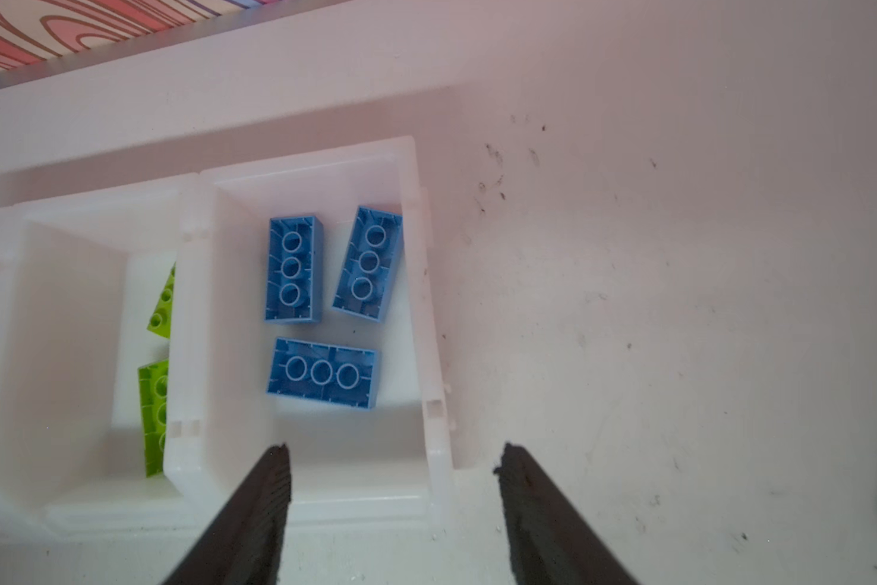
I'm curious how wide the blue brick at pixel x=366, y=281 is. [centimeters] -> Roughly 3.3 centimeters.
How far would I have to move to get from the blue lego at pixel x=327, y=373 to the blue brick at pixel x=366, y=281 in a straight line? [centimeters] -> Roughly 5.7 centimeters.
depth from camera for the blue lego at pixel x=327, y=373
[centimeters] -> Roughly 24.2 centimeters.
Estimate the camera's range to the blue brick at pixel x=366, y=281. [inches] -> Roughly 9.7 inches.
